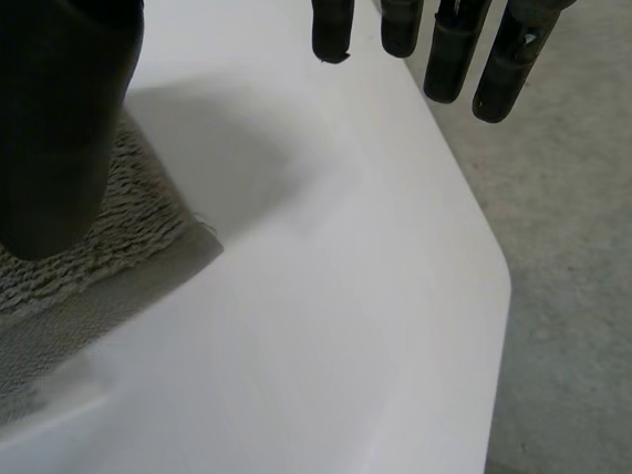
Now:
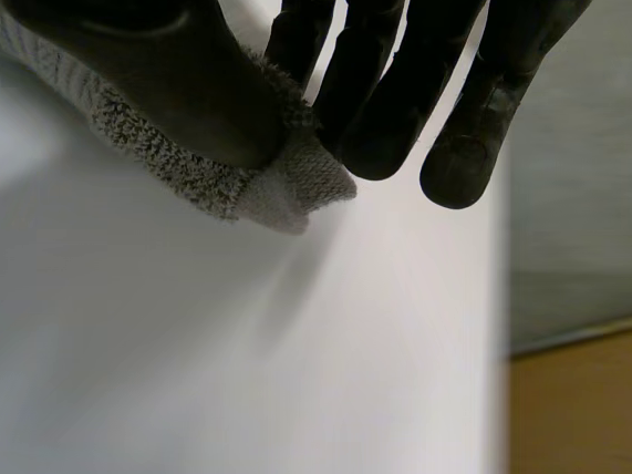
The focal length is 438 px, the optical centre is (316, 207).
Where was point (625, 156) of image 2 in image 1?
[628, 384]
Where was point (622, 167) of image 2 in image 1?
[622, 393]
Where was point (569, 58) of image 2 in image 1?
[589, 266]
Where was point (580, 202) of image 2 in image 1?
[567, 411]
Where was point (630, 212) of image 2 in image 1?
[621, 441]
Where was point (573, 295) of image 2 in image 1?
out of view
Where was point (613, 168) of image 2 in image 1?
[612, 391]
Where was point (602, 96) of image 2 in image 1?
[616, 316]
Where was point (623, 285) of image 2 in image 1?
out of view
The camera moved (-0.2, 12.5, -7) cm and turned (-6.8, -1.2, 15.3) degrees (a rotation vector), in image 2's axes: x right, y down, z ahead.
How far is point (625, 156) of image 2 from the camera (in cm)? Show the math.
Same point in image 1: (628, 384)
Lens distortion: small
Corrected for the turn = (628, 384) rotated by (6.8, 1.2, -15.3) degrees = (661, 242)
Shift in y = 242 − 156 = 86 px
Pixels from centre = 242 − 207 = 35 px
Depth = (focal length × move down − pixels from centre × move ahead) ÷ shift = (438 × 12.5 − 35 × (-7)) ÷ 86 = (5475 − (-245)) ÷ 86 = 5720 ÷ 86 = 66.5 cm
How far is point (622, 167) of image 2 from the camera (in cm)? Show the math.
Same point in image 1: (622, 393)
Lens distortion: small
Corrected for the turn = (622, 393) rotated by (6.8, 1.2, -15.3) degrees = (657, 252)
Shift in y = 252 − 167 = 85 px
Pixels from centre = 252 − 207 = 45 px
Depth = (focal length × move down − pixels from centre × move ahead) ÷ shift = (438 × 12.5 − 45 × (-7)) ÷ 85 = (5475 − (-315)) ÷ 85 = 5790 ÷ 85 = 68.1 cm
